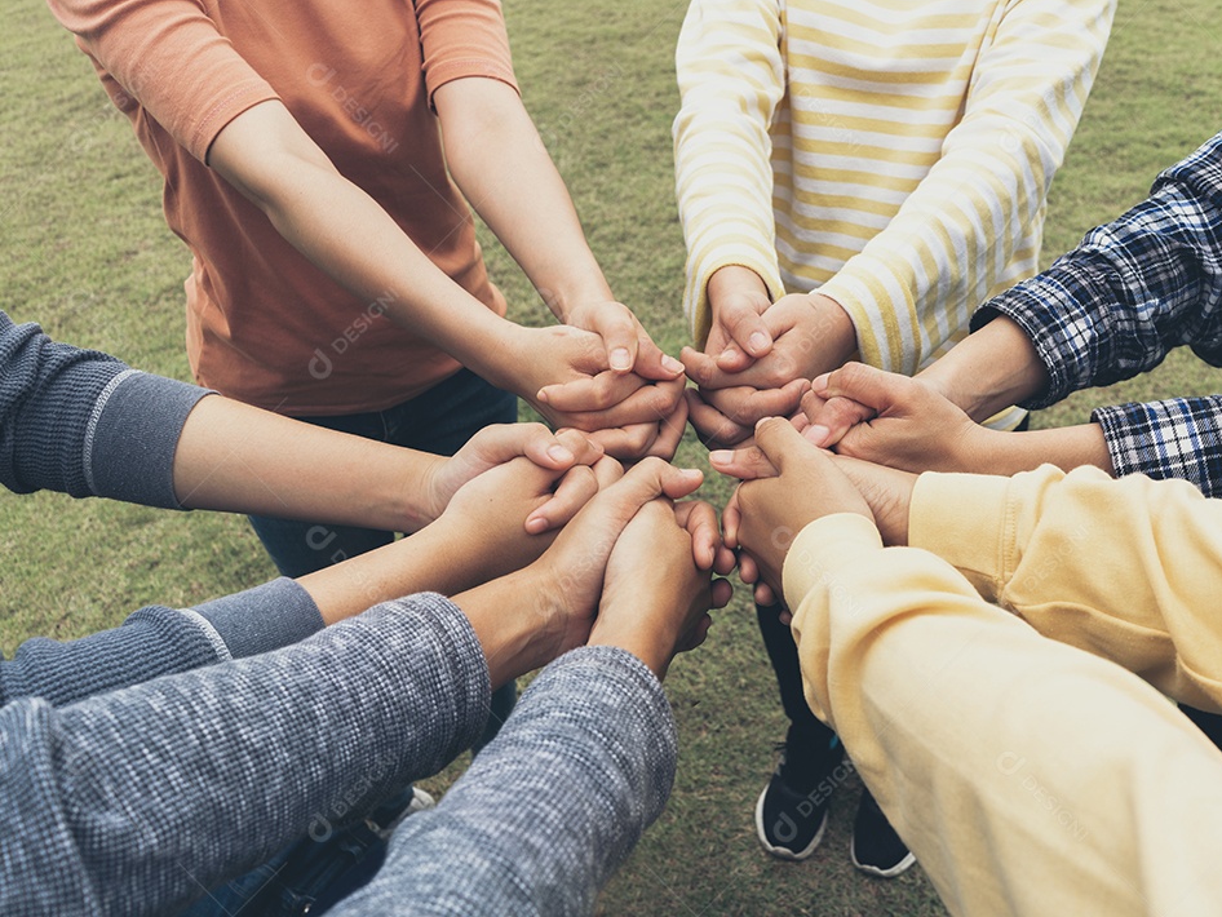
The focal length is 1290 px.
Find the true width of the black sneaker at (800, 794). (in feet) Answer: Edge to edge, the black sneaker at (800, 794) spans 0.3 ft.
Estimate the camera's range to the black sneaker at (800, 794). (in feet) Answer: Along the camera's viewing axis, the black sneaker at (800, 794) is 5.3 ft out.
